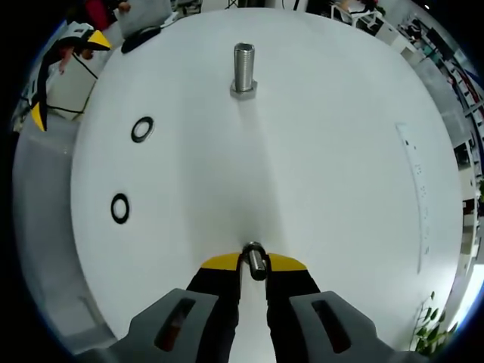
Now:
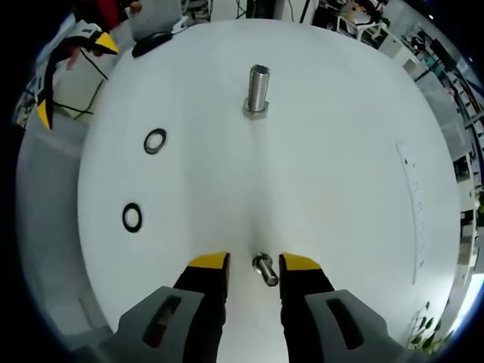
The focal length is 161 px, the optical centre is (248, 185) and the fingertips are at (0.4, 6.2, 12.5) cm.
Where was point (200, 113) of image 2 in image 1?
[187, 97]
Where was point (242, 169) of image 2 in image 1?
[231, 151]
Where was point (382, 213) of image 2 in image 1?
[385, 197]
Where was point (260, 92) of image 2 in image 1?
[246, 71]
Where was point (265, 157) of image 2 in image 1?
[255, 138]
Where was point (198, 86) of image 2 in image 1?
[185, 72]
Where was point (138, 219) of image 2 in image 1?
[126, 209]
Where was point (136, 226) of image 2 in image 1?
[124, 217]
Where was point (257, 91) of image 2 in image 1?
[243, 70]
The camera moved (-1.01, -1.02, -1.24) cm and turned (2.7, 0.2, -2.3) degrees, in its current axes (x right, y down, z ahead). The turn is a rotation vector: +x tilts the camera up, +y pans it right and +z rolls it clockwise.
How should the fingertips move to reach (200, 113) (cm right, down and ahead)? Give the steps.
Same point in image 1: (187, 97)
Lens distortion: too large to triangulate
Estimated depth ~ 18.1 cm
Right of the camera ~ -5.9 cm
Down from the camera ~ -9.0 cm
Offset = (right, down, depth) - fingertips = (-5.9, -9.0, 18.1) - (0.4, 6.2, 12.5) = (-6.3, -15.2, 5.6) cm
Is that point where the fingertips would close? no
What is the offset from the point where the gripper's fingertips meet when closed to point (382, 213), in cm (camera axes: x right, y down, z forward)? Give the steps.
Same point in image 1: (385, 197)
Lens distortion: too large to triangulate
Estimated depth ~ 16.4 cm
Right of the camera ~ 18.7 cm
Down from the camera ~ 4.0 cm
Offset = (right, down, depth) - fingertips = (18.7, 4.0, 16.4) - (0.4, 6.2, 12.5) = (18.3, -2.2, 3.9) cm
Is that point where the fingertips would close? no
